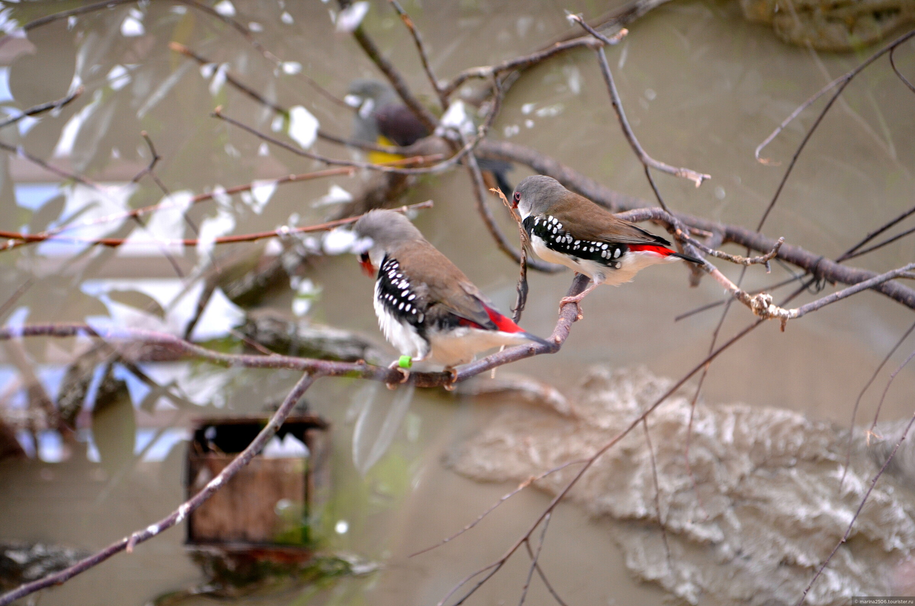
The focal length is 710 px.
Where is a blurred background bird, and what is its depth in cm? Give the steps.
Pixel: (400, 127)
Edge pixels: (343, 98), (511, 188)
Span in pixels = √((511 - 343)² + (188 - 98)²) = 191 px
Real span ≈ 19.7 cm
Distance from the camera = focal length · real span / span in pixels = 710 · 19.7 / 191 = 73.2 cm
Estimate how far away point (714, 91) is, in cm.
65.6
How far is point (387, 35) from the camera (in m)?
0.716
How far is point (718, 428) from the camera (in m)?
0.653
